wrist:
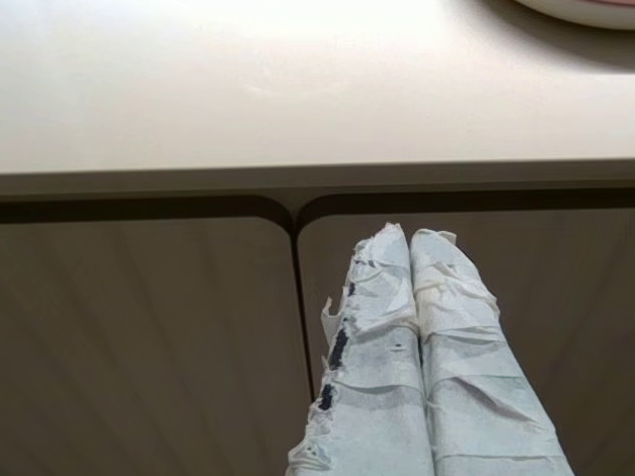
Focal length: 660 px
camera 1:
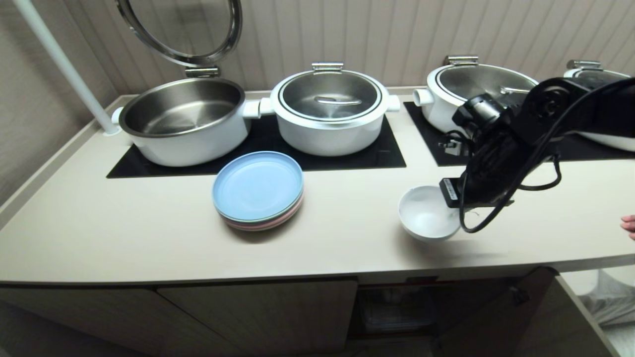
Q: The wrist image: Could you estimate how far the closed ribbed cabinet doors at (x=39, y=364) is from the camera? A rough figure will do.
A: 48 cm.
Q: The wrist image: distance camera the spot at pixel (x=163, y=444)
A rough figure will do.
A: 60 cm.
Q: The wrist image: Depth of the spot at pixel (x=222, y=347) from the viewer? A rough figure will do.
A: 46 cm.
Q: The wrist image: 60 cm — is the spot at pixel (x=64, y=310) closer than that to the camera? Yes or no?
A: Yes.
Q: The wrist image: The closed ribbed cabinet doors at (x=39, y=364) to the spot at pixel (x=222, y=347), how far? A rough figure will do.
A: 14 cm.
